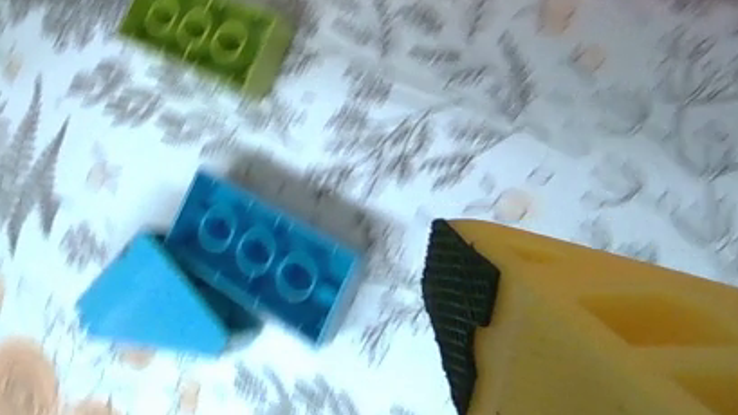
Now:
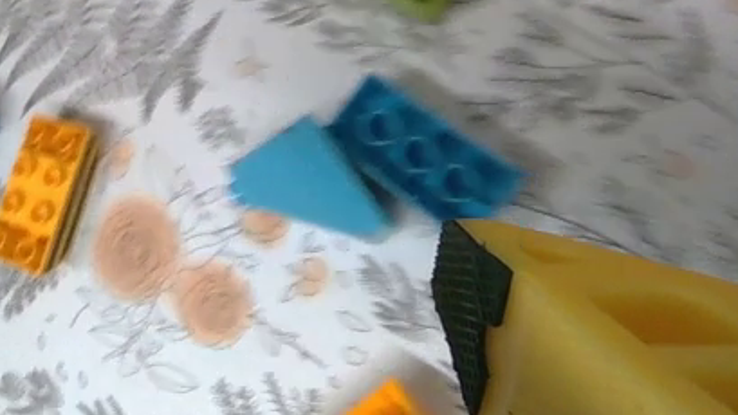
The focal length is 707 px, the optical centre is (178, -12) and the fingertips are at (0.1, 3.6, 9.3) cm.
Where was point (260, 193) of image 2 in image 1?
[111, 323]
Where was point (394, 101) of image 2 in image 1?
[225, 197]
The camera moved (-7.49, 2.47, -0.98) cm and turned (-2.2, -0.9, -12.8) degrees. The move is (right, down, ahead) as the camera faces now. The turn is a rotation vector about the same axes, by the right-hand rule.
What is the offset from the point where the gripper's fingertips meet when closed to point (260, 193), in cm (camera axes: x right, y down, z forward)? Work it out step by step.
Same point in image 1: (111, 323)
Lens distortion: small
Without the rotation = (111, 323) rotated by (2.2, 0.9, 12.8) degrees = (55, 269)
Parallax in x = 55 − 260 = -205 px
Pixels from centre = 55 − 178 = -123 px
Depth = (focal length × move right − pixels from centre × move ahead) ÷ parallax = (707 × (-7.49) − (-123) × (-0.98)) ÷ (-205) = (-5295.43 − 120.54) ÷ (-205) = -5415.97 ÷ (-205) = 26.4 cm
Right of the camera = (x − centre x) × depth ÷ focal length = (260 − 178) × 26.4 ÷ 707 = 3.1 cm
Down from the camera = (y − centre y) × depth ÷ focal length = (193 − (-12)) × 26.4 ÷ 707 = 7.7 cm
Offset = (right, down, depth) − fingertips = (3.1, 7.7, 26.4) − (0.1, 3.6, 9.3) = (3.0, 4.1, 17.1) cm
Would closing now pinch that exact spot? no
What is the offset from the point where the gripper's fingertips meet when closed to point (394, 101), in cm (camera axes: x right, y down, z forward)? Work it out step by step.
Same point in image 1: (225, 197)
Lens distortion: small
Without the rotation = (225, 197) rotated by (2.2, 0.9, 12.8) degrees = (191, 175)
Parallax in x = 191 − 394 = -203 px
Pixels from centre = 191 − 178 = 13 px
Depth = (focal length × move right − pixels from centre × move ahead) ÷ parallax = (707 × (-7.49) − 13 × (-0.98)) ÷ (-203) = (-5295.43 − (-12.74)) ÷ (-203) = -5282.69 ÷ (-203) = 26.0 cm
Right of the camera = (x − centre x) × depth ÷ focal length = (394 − 178) × 26.0 ÷ 707 = 7.9 cm
Down from the camera = (y − centre y) × depth ÷ focal length = (101 − (-12)) × 26.0 ÷ 707 = 4.2 cm
Offset = (right, down, depth) − fingertips = (7.9, 4.2, 26.0) − (0.1, 3.6, 9.3) = (7.8, 0.6, 16.7) cm
Would closing now pinch that exact spot? no
